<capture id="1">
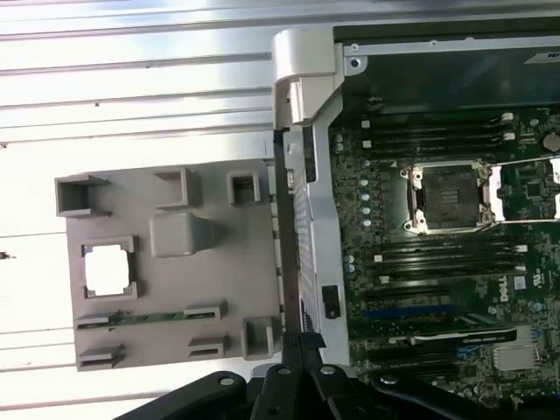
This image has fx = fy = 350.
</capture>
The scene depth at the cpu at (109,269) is 347 mm.
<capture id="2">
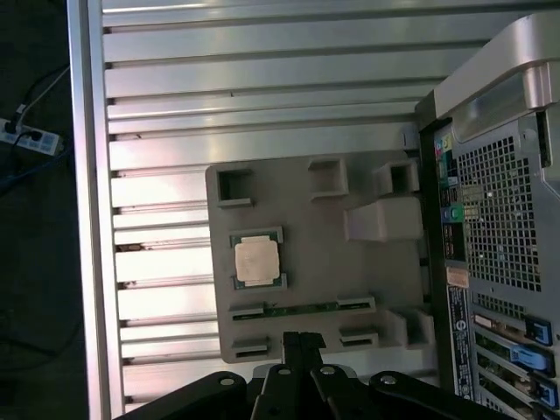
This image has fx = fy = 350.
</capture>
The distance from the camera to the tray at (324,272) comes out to 361 mm.
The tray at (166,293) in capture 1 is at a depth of 362 mm.
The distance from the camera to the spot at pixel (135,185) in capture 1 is 366 mm.
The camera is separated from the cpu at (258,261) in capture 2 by 345 mm.
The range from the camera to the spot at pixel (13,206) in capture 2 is 1124 mm.
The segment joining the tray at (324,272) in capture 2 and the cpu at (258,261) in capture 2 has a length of 70 mm.
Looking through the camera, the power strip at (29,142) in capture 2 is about 1111 mm away.
